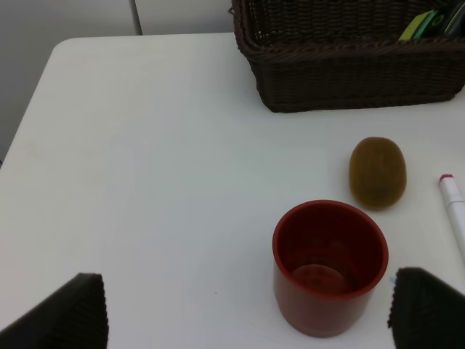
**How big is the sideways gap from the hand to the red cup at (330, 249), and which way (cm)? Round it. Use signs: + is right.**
+8

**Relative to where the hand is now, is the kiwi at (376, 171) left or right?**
right

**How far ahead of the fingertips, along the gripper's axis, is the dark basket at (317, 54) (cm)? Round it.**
36

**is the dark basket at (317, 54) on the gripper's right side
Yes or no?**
yes

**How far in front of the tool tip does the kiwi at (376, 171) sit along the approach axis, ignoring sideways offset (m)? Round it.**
0.30

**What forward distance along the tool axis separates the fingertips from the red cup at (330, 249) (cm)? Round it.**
23

